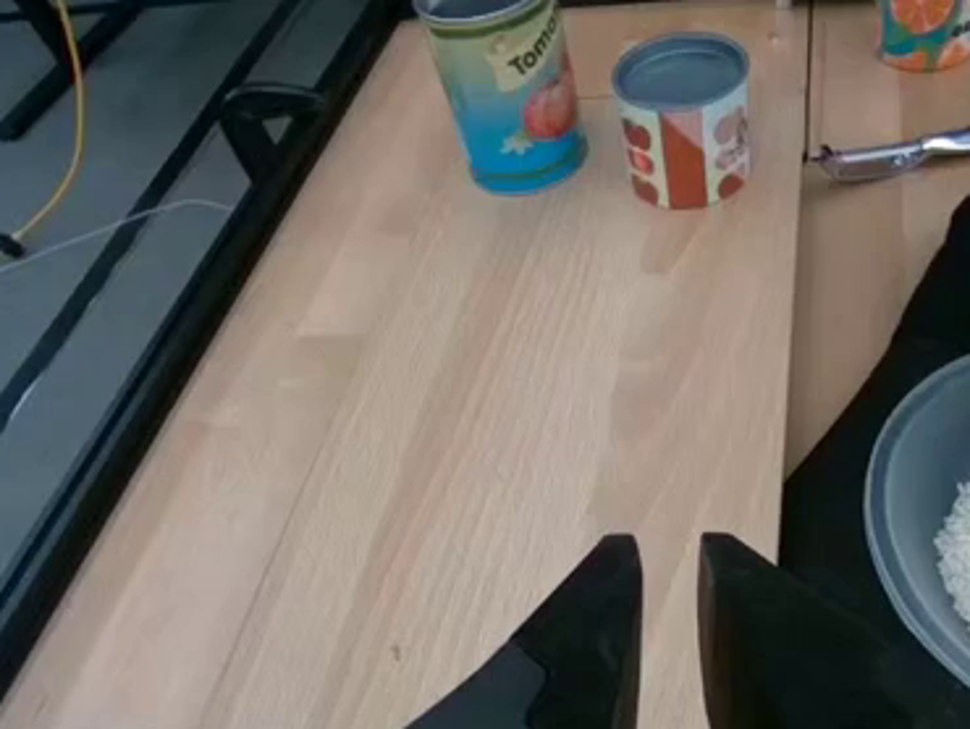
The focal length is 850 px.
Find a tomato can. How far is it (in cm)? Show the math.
Location: (486, 3)
Edges: (448, 90), (564, 51)
Size in the image = sqrt((564 - 448)^2 + (90 - 51)^2) = 122 px
Real size: about 6.0 cm
Distance from the camera = focal length * real size / size in the image = 850 * 6.0 / 122 = 41.8 cm
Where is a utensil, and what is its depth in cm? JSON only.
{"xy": [858, 163], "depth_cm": 47.3}
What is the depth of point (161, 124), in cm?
255.8
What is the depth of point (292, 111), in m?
0.599
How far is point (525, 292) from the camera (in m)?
0.411
